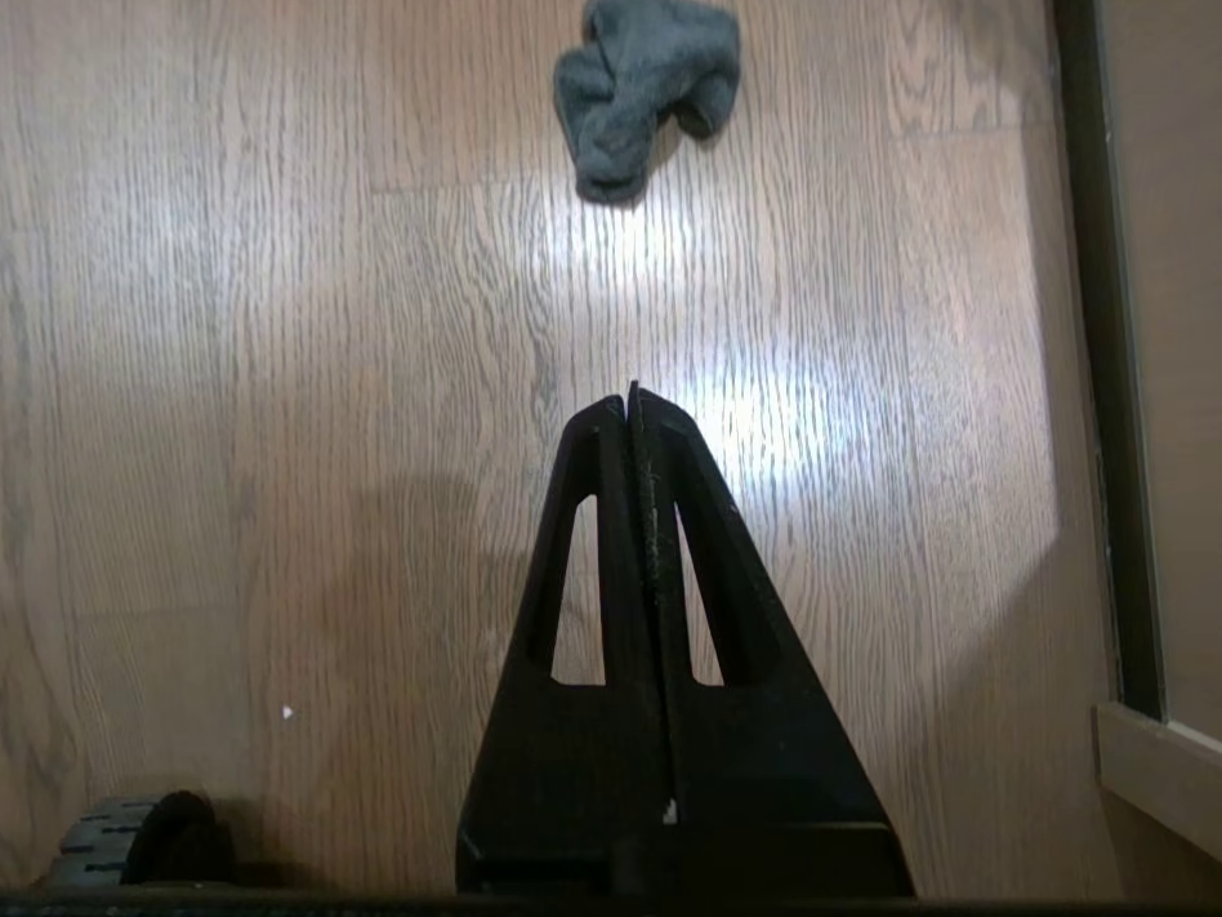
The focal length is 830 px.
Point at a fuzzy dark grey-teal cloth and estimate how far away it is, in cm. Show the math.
Pixel: (652, 67)
Edge pixels: (553, 80), (726, 119)
Apparent size = sqrt((726 - 553)^2 + (119 - 80)^2) = 177 px
True size ≈ 12.6 cm
Depth = focal length * true size / apparent size = 830 * 12.6 / 177 = 59.1 cm
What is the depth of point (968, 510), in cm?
59.7
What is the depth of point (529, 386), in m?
0.609
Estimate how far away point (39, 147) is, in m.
0.633
